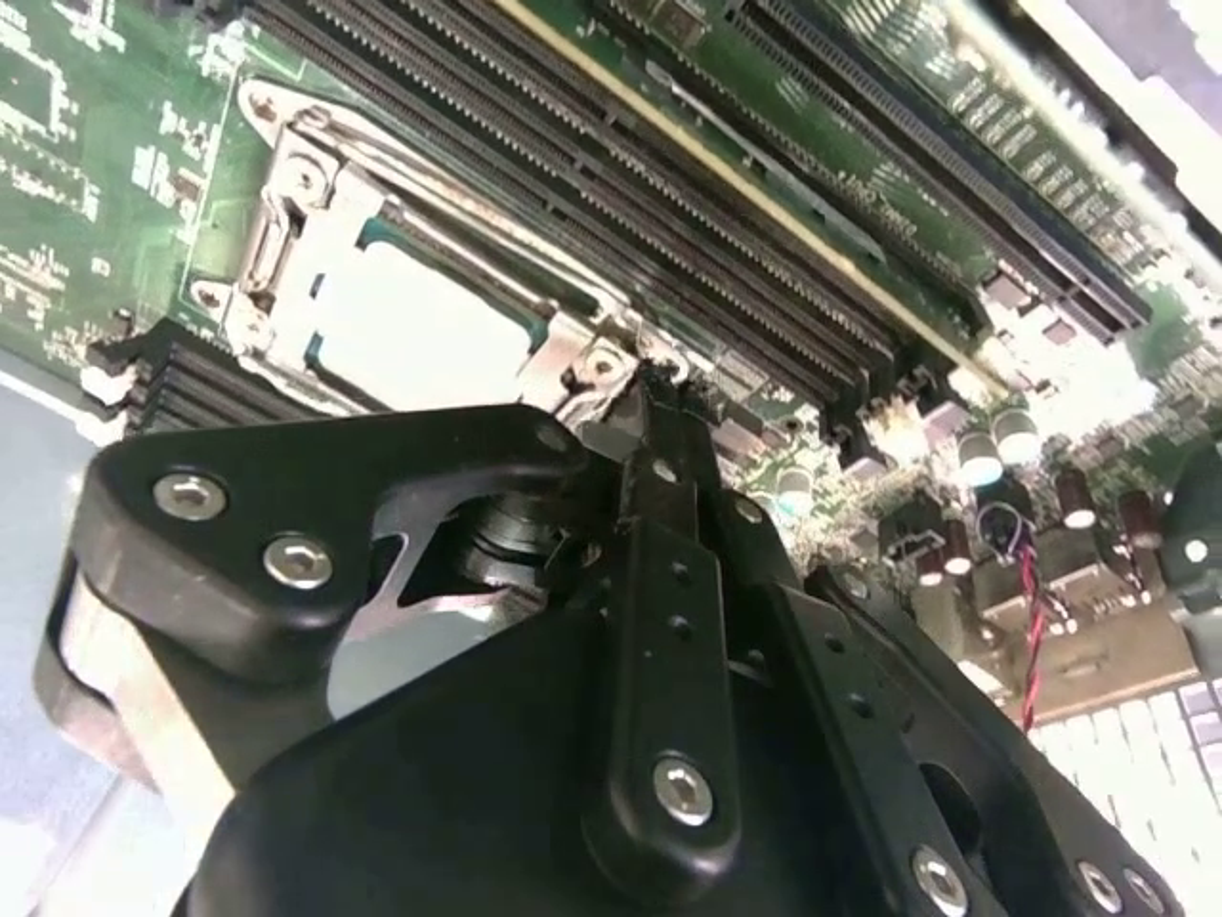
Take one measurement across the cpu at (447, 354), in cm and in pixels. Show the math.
Physical size ≈ 4.7 cm
Endpoints: (324, 290), (518, 392)
Size in pixels = √((518 − 324)² + (392 − 290)²) = 219 px
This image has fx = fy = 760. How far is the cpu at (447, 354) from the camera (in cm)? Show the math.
Depth = focal length × physical size ÷ size in pixels = 760 × 4.7 ÷ 219 = 16.3 cm
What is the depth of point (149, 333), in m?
0.184
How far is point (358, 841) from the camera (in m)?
0.054
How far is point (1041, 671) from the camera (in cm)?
18.2
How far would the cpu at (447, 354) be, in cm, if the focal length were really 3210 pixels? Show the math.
Depth = focal length × physical size ÷ size in pixels = 3210 × 4.7 ÷ 219 = 68.9 cm
